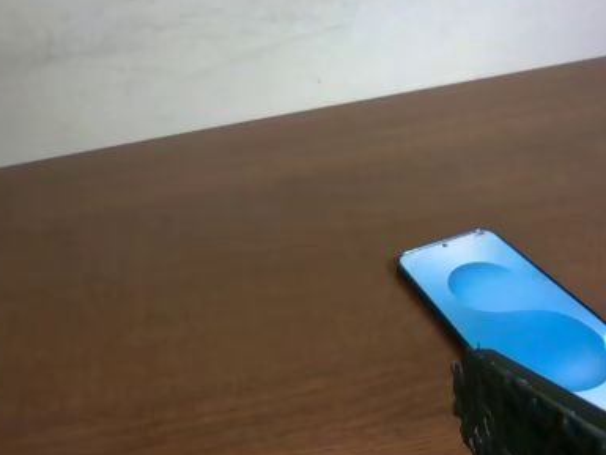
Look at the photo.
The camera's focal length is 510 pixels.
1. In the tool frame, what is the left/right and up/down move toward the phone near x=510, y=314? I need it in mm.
To center the phone near x=510, y=314 on the tool axis, the gripper moves 165mm right and 123mm down.
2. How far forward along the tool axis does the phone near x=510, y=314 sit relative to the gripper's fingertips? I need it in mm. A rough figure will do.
The forward distance from the fingertips along the gripper's axis to the phone near x=510, y=314 is 165mm.
